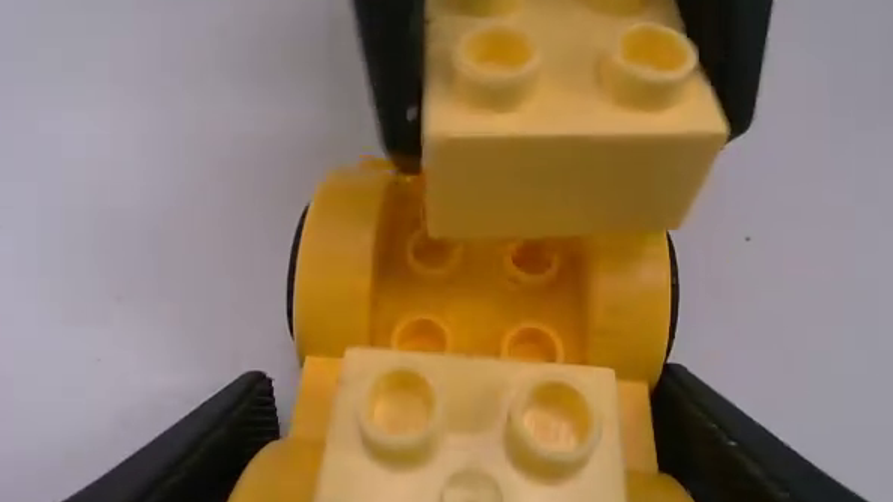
distance from fingertips to the yellow brick seen at column 469, row 483? 3.6 centimeters away.
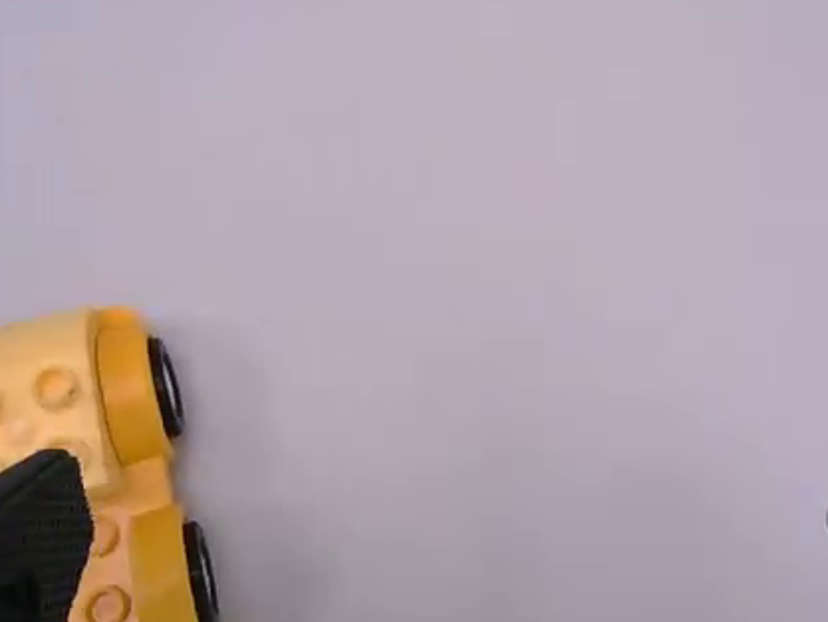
distance from fingertips to the car seen at column 28, row 396? 12.2 centimeters away.
